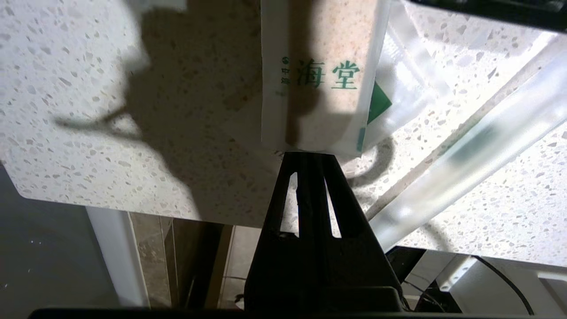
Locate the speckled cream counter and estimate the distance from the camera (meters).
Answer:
(66, 88), 0.146 meters

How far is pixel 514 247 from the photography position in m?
0.223

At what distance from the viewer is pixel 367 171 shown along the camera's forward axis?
177mm

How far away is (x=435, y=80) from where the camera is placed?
14.0 centimetres

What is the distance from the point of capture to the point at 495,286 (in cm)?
43.0

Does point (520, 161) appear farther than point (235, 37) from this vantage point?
Yes

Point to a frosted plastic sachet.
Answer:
(316, 75)

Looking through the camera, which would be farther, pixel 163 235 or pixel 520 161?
pixel 163 235

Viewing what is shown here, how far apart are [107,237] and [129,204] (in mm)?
505

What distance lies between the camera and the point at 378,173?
178 millimetres

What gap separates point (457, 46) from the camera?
13.1 centimetres

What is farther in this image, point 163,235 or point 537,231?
point 163,235

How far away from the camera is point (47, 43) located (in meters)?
0.133

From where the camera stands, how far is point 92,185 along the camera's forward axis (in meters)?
0.188

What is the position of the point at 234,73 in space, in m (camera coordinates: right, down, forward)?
(-0.024, -0.044, 0.140)

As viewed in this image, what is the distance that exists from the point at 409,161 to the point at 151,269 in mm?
732

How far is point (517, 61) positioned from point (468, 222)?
11.6 cm

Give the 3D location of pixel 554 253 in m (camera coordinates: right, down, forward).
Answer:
(0.213, 0.070, 0.228)

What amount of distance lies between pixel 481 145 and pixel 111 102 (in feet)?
0.662
